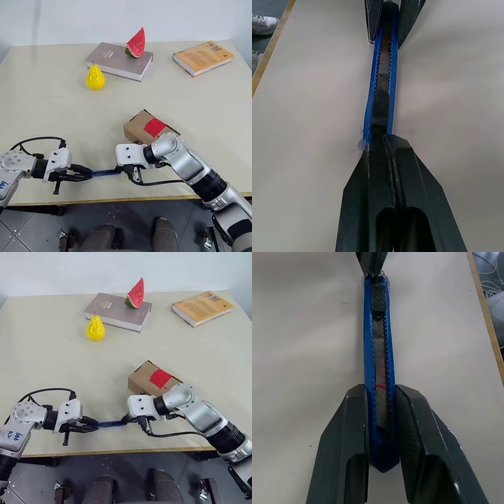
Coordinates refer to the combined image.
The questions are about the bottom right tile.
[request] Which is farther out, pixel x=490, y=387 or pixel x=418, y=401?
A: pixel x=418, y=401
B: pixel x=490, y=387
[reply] B
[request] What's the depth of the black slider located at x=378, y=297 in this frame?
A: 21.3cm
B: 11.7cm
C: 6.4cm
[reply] B
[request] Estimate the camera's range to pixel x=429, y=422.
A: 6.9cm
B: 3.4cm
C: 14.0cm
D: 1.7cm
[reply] A
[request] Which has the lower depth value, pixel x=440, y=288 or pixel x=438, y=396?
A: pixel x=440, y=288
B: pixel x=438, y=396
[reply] B
